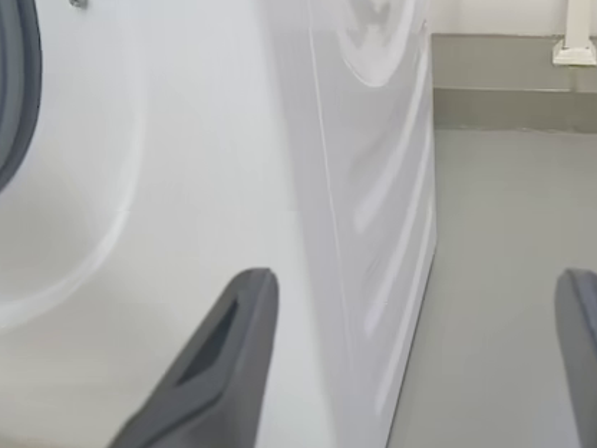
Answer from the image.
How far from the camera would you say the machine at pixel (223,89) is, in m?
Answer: The camera depth at the machine at pixel (223,89) is 0.313 m.
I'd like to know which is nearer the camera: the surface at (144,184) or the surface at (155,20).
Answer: For the surface at (144,184) versus the surface at (155,20), closer to the camera is the surface at (155,20).
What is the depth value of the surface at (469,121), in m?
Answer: From where the picture was taken, the surface at (469,121) is about 1.014 m away.
